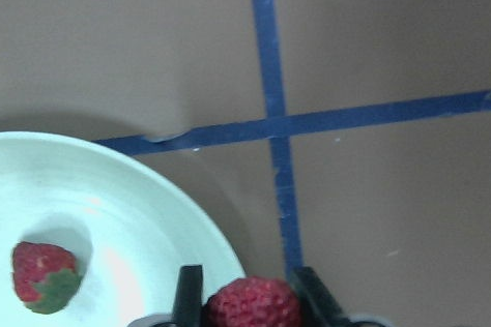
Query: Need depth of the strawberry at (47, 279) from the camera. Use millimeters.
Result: 216
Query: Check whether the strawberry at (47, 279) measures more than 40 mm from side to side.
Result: no
